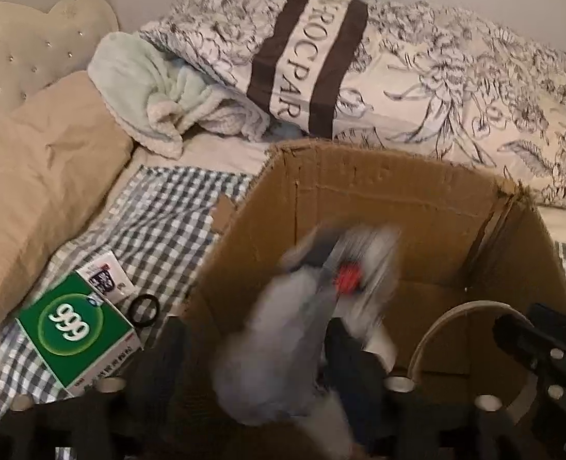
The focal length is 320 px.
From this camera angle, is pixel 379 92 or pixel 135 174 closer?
pixel 379 92

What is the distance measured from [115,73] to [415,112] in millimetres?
504

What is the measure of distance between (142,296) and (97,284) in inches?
2.28

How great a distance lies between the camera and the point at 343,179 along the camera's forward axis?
0.27 metres

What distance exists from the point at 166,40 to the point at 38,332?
20.01 inches

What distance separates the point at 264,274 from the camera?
252 millimetres

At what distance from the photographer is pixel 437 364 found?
10.15 inches

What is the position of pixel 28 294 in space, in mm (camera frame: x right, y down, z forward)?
(-296, 73, 280)

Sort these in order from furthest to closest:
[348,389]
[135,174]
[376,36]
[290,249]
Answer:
1. [135,174]
2. [376,36]
3. [290,249]
4. [348,389]

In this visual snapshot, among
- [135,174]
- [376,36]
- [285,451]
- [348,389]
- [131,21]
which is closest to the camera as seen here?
[348,389]

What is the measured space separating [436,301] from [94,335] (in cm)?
32.7

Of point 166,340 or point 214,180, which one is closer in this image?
point 166,340

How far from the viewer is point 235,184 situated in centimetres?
45.6

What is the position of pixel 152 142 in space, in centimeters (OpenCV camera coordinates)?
(-22.5, -15.5, 51.1)

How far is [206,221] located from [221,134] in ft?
0.88

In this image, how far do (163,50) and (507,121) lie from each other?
1.981 feet

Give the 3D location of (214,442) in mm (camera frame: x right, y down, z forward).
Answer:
(-45, 150, 185)

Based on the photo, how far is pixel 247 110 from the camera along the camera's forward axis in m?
0.52

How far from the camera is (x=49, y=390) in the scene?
21.2 cm

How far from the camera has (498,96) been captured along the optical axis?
39.8 centimetres

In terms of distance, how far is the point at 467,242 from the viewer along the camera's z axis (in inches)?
10.60

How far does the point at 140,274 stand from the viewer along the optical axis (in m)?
0.33
